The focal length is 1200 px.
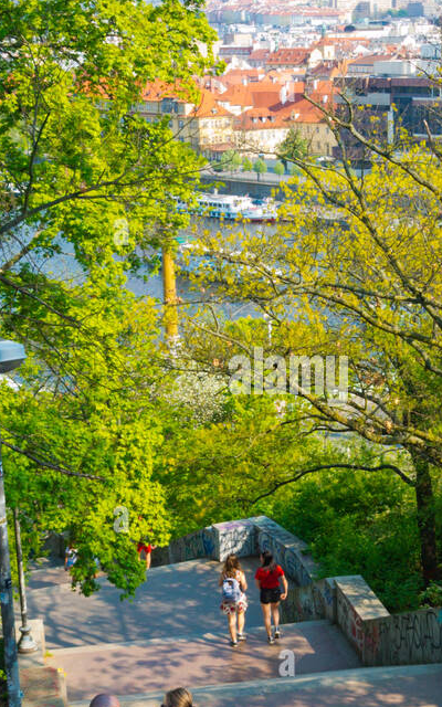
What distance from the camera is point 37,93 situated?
38.8ft

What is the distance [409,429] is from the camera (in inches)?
622

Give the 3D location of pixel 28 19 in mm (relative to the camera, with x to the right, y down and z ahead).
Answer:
(-1921, -3338, 12392)

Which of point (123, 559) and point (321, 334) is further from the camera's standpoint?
point (321, 334)

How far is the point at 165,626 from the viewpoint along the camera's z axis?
17.0 metres

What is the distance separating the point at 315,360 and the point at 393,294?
85.7 inches

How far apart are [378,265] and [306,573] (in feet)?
16.4

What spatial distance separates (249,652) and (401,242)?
615cm

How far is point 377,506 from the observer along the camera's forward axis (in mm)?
20984

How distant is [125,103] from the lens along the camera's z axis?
1358 centimetres

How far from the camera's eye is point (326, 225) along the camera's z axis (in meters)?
17.7

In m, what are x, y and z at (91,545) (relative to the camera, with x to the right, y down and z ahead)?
(-1.29, 1.90, 11.91)

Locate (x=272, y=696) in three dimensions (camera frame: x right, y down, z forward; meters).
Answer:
(0.54, 3.64, 12.53)

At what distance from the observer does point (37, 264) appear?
14.3 metres

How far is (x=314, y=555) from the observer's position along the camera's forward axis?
19.4 metres

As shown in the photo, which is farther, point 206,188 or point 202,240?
point 202,240

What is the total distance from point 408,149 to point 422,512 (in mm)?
5698

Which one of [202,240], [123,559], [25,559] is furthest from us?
[202,240]

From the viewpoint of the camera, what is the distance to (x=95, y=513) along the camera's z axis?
39.4 ft

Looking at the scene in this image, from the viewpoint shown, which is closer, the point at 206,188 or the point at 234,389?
the point at 206,188

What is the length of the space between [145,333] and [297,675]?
7126mm

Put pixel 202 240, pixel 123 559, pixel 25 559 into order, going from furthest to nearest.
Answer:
pixel 202 240
pixel 25 559
pixel 123 559

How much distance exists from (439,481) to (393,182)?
17.4 ft
